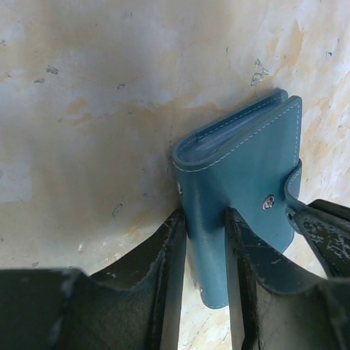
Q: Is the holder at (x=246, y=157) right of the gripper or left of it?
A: right
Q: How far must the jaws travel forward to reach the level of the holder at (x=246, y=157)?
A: about 14 mm
